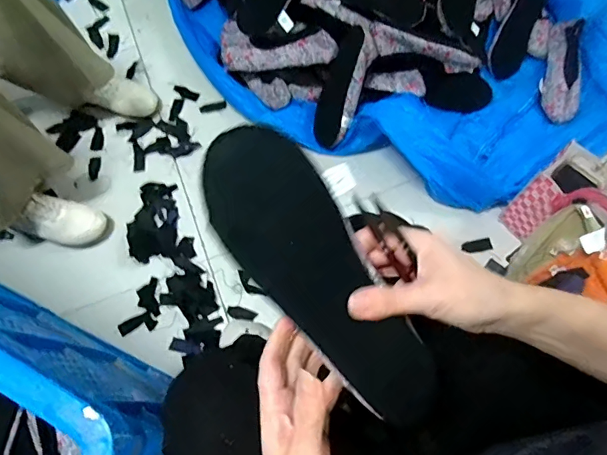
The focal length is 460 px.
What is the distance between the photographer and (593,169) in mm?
772

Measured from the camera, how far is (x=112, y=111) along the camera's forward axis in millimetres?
1094

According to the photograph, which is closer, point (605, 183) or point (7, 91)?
point (605, 183)

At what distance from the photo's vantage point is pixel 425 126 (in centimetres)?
90.2

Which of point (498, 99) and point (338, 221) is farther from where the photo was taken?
point (498, 99)

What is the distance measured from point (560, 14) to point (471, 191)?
58.4cm

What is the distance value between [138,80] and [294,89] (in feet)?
1.306

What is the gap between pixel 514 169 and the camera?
95.5 centimetres

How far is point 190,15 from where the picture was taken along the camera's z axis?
1193 millimetres

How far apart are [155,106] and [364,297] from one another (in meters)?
0.932

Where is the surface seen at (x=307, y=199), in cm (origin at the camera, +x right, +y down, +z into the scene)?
(0.3, -2.0, 33.0)

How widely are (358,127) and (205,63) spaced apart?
0.401m

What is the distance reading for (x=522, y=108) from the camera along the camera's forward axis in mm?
1038

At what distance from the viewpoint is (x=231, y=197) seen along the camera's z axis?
330 mm

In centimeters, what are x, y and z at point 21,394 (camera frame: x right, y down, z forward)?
(-20.7, 12.3, 34.5)

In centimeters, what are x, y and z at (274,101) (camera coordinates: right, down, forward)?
(-6.3, -27.9, 101.6)

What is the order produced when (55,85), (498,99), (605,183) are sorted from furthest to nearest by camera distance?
1. (498,99)
2. (55,85)
3. (605,183)

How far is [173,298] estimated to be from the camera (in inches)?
35.92

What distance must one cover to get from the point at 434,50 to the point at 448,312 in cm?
77.0

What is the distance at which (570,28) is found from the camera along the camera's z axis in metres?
1.010

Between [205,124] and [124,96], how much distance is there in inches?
7.67

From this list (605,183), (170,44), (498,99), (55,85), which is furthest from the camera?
(170,44)

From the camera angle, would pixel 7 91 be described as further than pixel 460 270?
Yes
